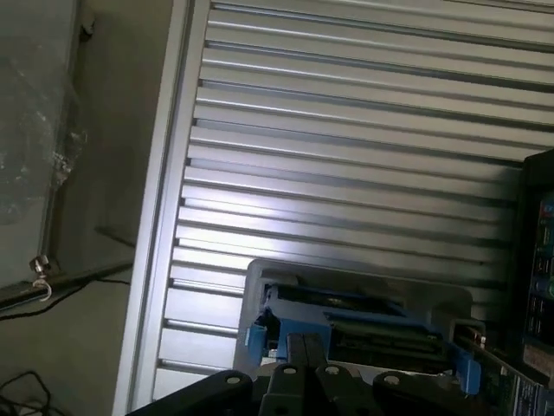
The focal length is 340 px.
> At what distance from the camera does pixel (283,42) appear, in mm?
340
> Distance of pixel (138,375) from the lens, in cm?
33.1
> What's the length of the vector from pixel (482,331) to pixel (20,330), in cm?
142.6
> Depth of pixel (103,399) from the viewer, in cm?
115.2
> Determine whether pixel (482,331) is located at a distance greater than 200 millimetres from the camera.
yep
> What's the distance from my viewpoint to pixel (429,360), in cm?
17.3
